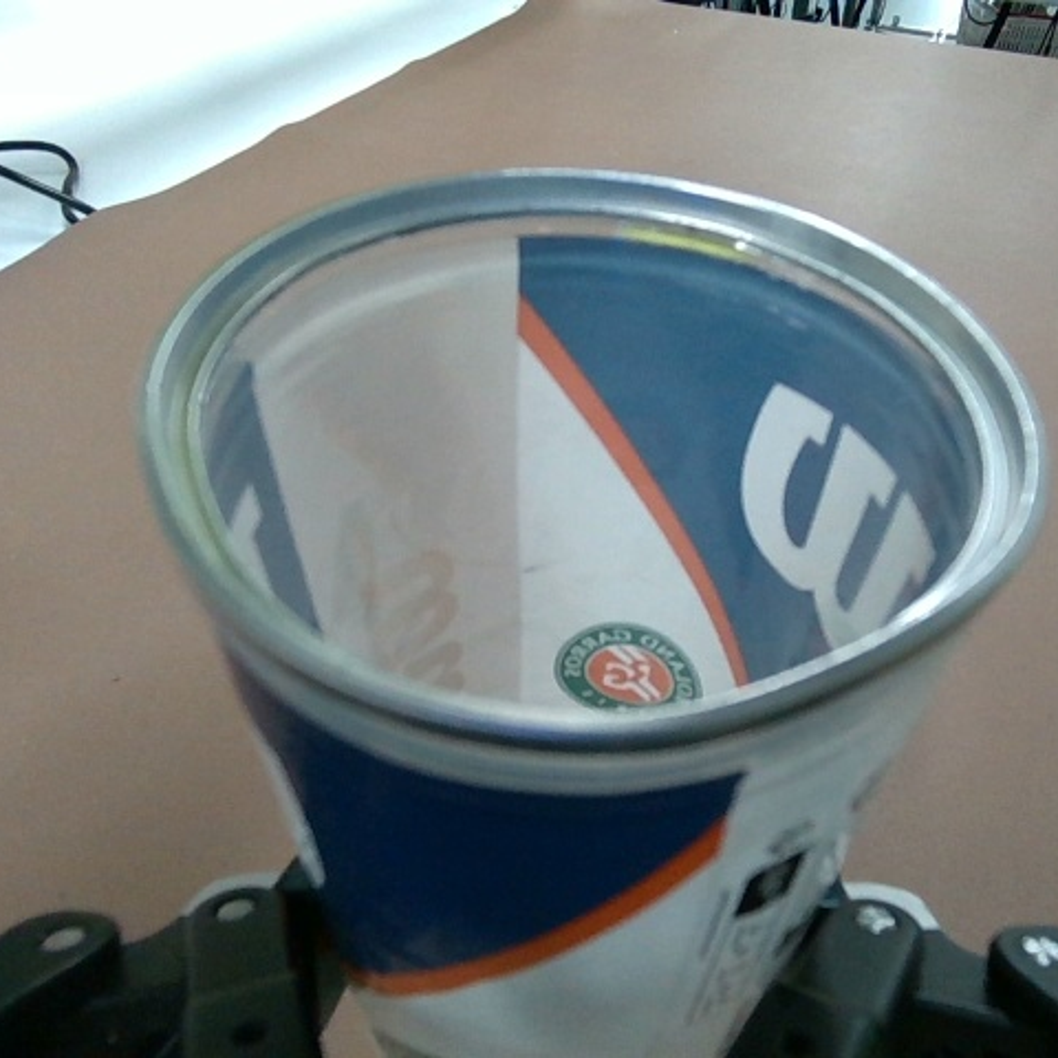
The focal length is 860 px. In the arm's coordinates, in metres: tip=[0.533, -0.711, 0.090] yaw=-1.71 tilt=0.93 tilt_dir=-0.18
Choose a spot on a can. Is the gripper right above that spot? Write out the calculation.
Can: at (600, 574)
Spot straight below the gripper: (577, 1022)
Offset right in the image ≈ 0.004 m
Offset up in the image ≈ 0.042 m
Image right, in the arm's axes = (cos(yaw), sin(yaw)) = (cos(-1.71), sin(-1.71)) = (-0.139, -0.990)
Image up, in the arm's axes = (-sin(yaw), cos(yaw)) = (0.990, -0.139)
Move = offset right × image right + offset up × image up = 0.004 × (-0.139, -0.990) + 0.042 × (0.990, -0.139) = (0.041, -0.010) m
Goal = tip + move = (0.533, -0.711) + (0.041, -0.010) = (0.574, -0.721) m
Length of the move = √(0.041² + (-0.010)²) = 0.042 m
Lined up (within 0.02 m)? 0.042 ≥ 0.02, so no
